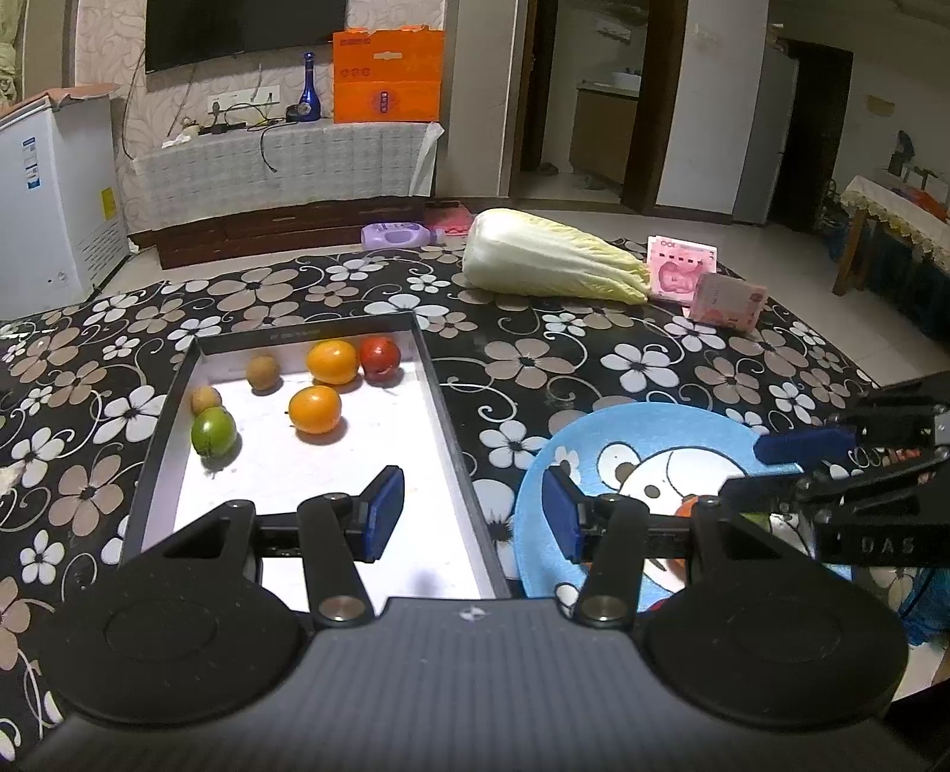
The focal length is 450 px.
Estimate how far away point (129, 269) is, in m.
1.51
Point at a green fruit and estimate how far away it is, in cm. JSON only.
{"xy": [212, 430], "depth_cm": 23.7}
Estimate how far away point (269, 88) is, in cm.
153.3
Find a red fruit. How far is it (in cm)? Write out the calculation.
Pixel: (380, 355)
Edges: (378, 336), (382, 379)
Span in the image = sqrt((382 - 378)^2 + (379 - 336)^2) = 43 px
True span: about 3.1 cm
Distance = focal length * true span / span in the image = 450 * 3.1 / 43 = 32.4 cm
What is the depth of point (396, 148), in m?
1.53
